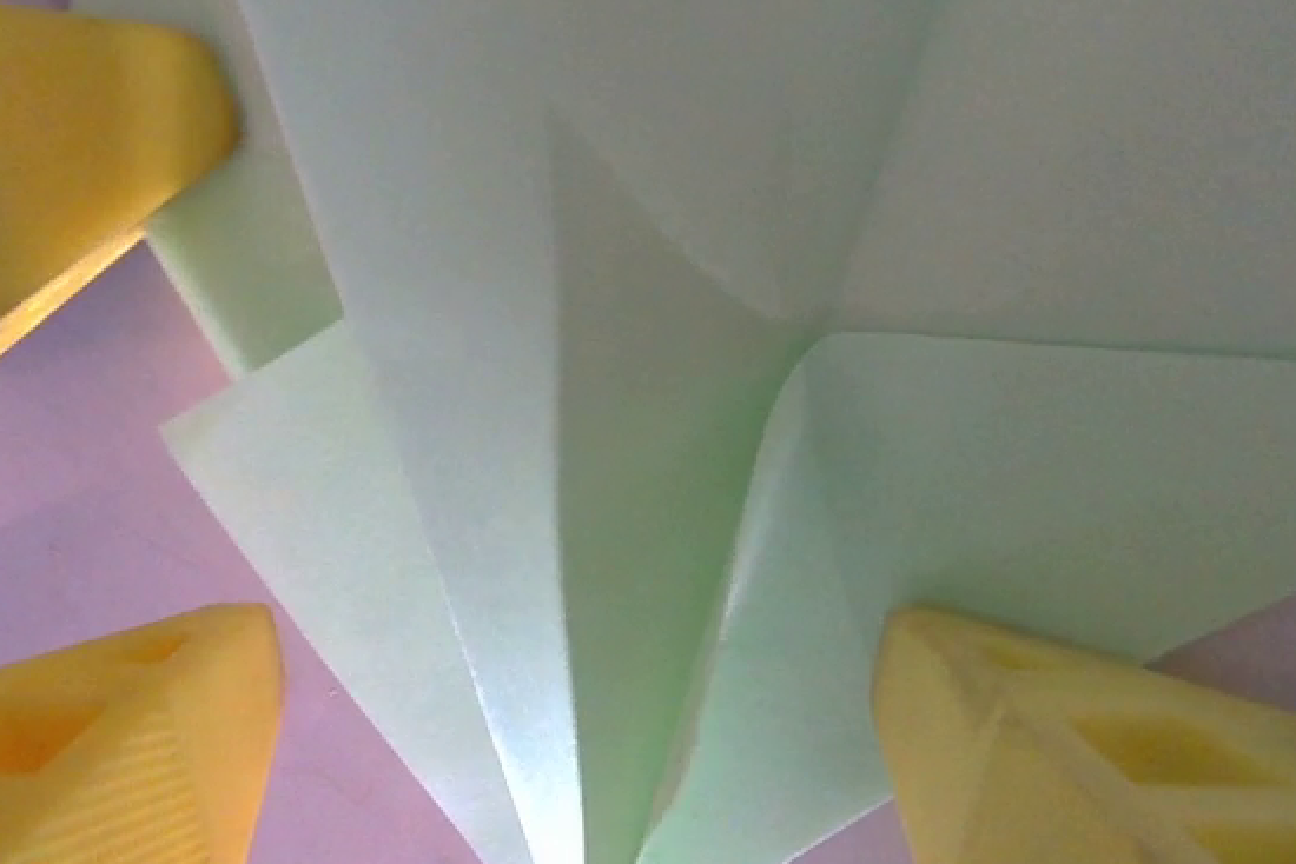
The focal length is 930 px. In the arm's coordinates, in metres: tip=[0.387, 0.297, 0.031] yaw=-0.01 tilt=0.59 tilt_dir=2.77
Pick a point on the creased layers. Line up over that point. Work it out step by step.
Creased layers: at (602, 368)
Going straight down, the gripper lands at: (648, 589)
Gap right in the picture ≈ -0.006 m
Gap up in the picture ≈ 0.025 m
Picture right, in the arm's axes = (cos(yaw), sin(yaw)) = (cos(-0.01), sin(-0.01)) = (1.000, -0.010)
Picture up, in the arm's axes = (-sin(yaw), cos(yaw)) = (0.010, 1.000)
Move = gap right × picture right + gap up × picture up = -0.006 × (1.000, -0.010) + 0.025 × (0.010, 1.000) = (-0.006, 0.025) m
Target = tip + move = (0.387, 0.297) + (-0.006, 0.025) = (0.381, 0.322) m
Distance to move = √((-0.006)² + 0.025²) = 0.026 m
Lined up to begin with (within 0.02 m)? 0.026 ≥ 0.02, so no
